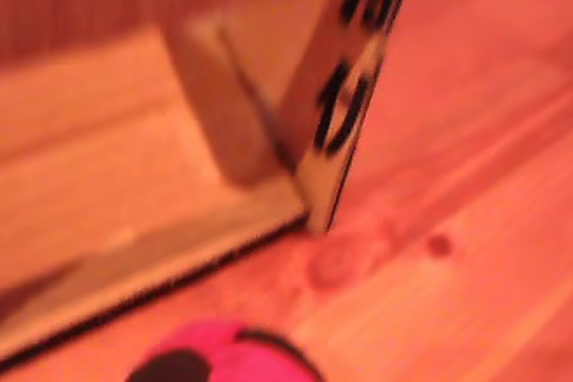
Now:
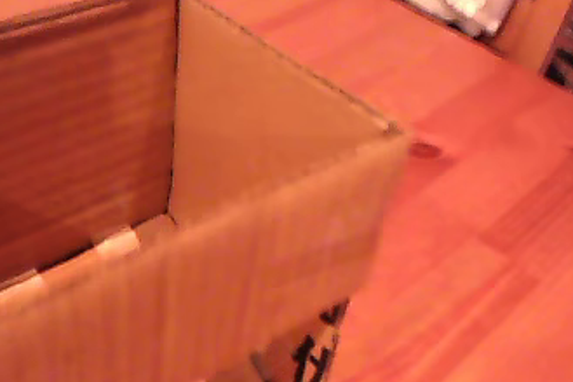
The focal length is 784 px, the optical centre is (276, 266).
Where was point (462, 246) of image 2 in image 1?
[516, 60]
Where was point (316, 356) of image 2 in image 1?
[349, 91]
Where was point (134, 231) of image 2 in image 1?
out of view
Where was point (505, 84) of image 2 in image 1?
out of view
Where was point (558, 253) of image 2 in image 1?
out of view
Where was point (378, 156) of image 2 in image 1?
out of view
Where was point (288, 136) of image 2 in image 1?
out of view
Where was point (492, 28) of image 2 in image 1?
out of view
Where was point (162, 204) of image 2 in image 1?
out of view
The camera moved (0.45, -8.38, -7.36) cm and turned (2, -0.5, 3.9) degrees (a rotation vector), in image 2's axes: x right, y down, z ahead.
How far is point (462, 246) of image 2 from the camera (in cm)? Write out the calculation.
Same point in image 1: (516, 60)
Lens distortion: small
Without the rotation = (516, 60) rotated by (-2, 0.5, -3.9) degrees = (508, 73)
Disparity in y = 73 - 246 = -173 px
Pixels from centre = 73 - 266 = -193 px
Depth = (focal length × move down - pixels from centre × move ahead) / disparity = (784 × (-8.38) - (-193) × (-7.36)) / (-173) = (-6569.92 - 1420.48) / (-173) = -7990.4 / (-173) = 46.2 cm
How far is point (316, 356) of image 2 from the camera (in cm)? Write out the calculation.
Same point in image 1: (349, 91)
Lens distortion: small
Without the rotation = (349, 91) rotated by (-2, 0.5, -3.9) degrees = (344, 115)
Disparity in y = 115 - 356 = -241 px
Pixels from centre = 115 - 266 = -151 px
Depth = (focal length × move down - pixels from centre × move ahead) / disparity = (784 × (-8.38) - (-151) × (-7.36)) / (-241) = (-6569.92 - 1111.36) / (-241) = -7681.28 / (-241) = 31.9 cm
